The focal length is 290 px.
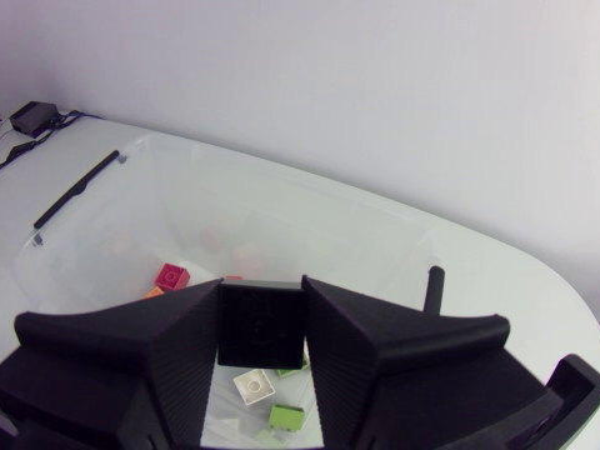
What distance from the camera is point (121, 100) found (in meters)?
0.524

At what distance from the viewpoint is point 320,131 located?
440 millimetres

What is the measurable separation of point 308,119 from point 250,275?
0.263m

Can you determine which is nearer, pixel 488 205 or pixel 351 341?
pixel 351 341

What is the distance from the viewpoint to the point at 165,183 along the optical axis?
0.857ft

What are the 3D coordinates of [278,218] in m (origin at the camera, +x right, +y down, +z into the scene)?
(-0.018, -0.006, 0.238)

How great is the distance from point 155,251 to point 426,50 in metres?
0.423

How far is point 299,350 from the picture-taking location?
0.097 m

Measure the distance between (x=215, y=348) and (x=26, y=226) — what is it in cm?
53.7

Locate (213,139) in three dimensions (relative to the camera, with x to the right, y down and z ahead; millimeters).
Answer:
(-171, -171, 529)

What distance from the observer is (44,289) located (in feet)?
0.517

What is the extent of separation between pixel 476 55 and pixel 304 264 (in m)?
0.338

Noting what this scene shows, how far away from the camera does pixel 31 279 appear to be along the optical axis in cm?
14.3

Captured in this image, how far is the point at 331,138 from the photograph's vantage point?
1.446 feet

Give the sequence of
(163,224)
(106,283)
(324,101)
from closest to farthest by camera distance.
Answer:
(106,283), (163,224), (324,101)

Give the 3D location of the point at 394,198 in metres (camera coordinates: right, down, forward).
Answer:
(0.166, -0.045, 0.477)

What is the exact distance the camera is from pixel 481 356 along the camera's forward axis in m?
0.042

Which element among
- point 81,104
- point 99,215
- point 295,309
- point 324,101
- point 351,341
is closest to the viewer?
point 351,341

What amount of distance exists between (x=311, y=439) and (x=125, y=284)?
0.261m

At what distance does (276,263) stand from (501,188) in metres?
0.382

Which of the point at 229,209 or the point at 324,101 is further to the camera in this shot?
the point at 324,101

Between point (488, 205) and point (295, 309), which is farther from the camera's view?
point (488, 205)

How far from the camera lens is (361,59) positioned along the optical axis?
332 mm
